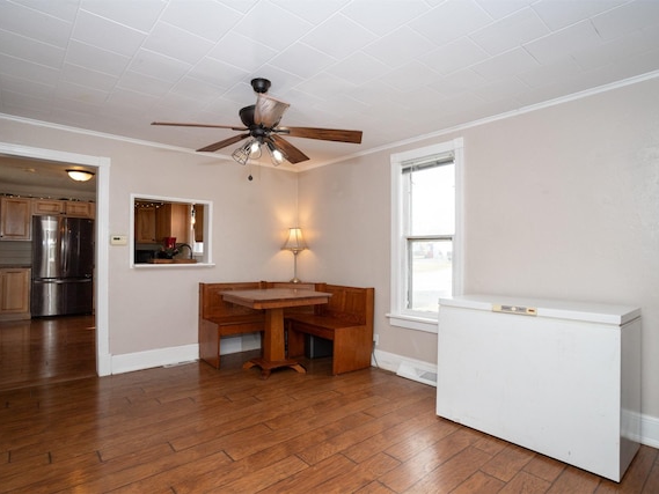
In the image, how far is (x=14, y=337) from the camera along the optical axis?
561 cm

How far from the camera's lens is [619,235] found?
8.77ft

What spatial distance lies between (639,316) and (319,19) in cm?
267

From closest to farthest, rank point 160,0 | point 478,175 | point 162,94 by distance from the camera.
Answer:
1. point 160,0
2. point 162,94
3. point 478,175

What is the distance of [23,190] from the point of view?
23.8ft

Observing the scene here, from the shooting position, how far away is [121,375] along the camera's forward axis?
389 cm

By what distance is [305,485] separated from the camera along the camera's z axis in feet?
6.73

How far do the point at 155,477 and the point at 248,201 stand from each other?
337 centimetres

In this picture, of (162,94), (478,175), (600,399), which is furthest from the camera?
(478,175)

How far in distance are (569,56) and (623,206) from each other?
1.09 m

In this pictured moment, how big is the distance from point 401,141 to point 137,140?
277 centimetres

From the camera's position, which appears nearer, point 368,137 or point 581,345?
point 581,345

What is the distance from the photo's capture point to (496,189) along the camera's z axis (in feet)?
10.9

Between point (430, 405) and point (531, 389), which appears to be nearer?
point (531, 389)

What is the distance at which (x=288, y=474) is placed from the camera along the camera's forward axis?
2143 millimetres

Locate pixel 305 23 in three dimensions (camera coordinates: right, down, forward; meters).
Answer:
(-0.13, -1.16, 2.00)

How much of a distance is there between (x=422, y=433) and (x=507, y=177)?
2132 millimetres

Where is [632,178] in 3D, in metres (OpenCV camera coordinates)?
(2.04, -0.46, 2.63)

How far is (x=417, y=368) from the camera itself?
152 inches

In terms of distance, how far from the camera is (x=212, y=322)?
4.18m

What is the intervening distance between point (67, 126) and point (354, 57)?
2.94 metres

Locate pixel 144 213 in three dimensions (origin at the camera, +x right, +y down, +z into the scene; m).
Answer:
(-3.63, -0.66, 7.58)

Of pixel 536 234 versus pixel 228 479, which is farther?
pixel 536 234
